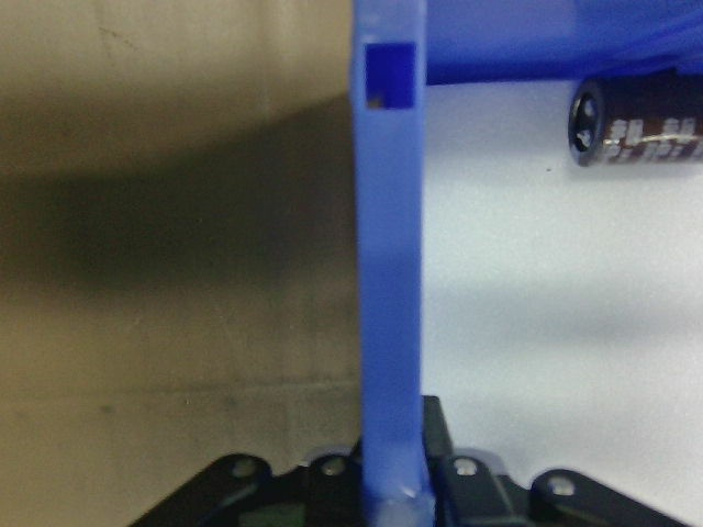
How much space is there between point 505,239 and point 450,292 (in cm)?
3.2

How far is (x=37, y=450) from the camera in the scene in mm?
228

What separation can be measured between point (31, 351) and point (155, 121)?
11.3cm

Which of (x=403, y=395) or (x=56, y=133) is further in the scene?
(x=56, y=133)

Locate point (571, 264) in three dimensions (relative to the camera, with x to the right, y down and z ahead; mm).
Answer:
(93, 0, 219)

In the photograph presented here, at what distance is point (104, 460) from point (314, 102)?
18.5 cm

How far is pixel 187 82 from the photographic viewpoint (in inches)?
7.85

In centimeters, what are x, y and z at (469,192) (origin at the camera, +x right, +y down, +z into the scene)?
(4.7, -2.9, 21.0)

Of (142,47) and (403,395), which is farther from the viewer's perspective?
(142,47)

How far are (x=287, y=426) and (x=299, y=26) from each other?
0.173 meters

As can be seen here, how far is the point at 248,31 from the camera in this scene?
19.7 cm

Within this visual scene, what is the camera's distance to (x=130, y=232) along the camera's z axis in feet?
0.689

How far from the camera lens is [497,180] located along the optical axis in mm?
211

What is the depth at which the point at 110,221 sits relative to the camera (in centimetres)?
20.8

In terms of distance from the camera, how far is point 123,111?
0.200 metres

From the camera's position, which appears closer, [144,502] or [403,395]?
[403,395]

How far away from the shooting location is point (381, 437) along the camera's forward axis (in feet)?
0.355

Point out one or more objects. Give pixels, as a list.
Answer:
- cylinder (636, 122)
